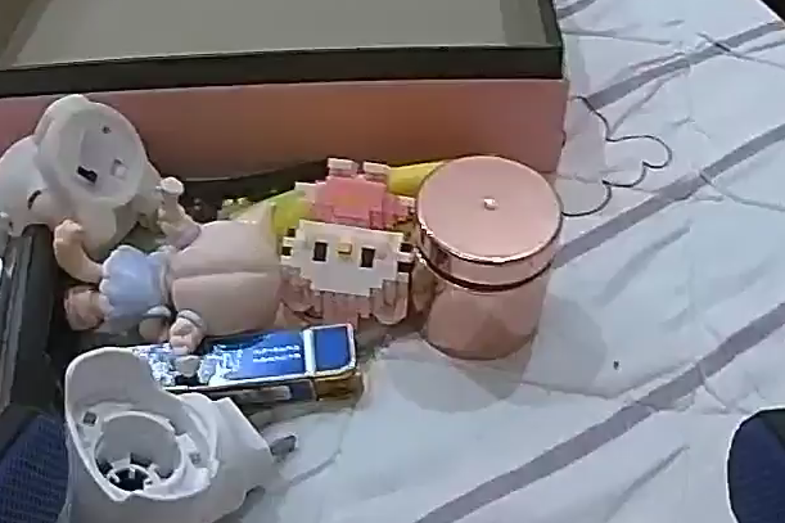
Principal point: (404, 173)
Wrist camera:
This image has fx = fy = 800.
Taking the camera as the origin, where is the rose-gold jar? Express it as x, y, z in inches along x right, y down, z forward. (1.1, 0.3, 9.3)
